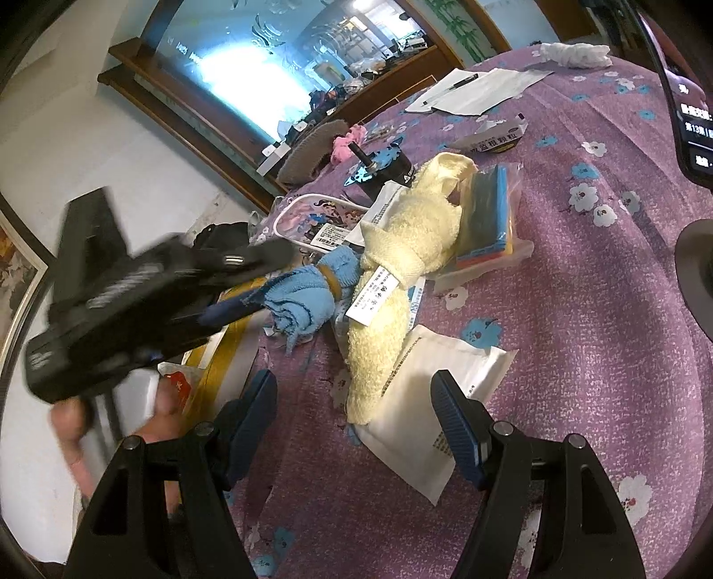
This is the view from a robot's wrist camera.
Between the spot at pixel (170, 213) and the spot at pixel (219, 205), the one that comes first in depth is the spot at pixel (170, 213).
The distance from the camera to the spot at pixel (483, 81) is 32.9 cm.
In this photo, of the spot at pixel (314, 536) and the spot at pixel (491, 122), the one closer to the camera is the spot at pixel (314, 536).
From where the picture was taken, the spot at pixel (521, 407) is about 9.1 cm away.
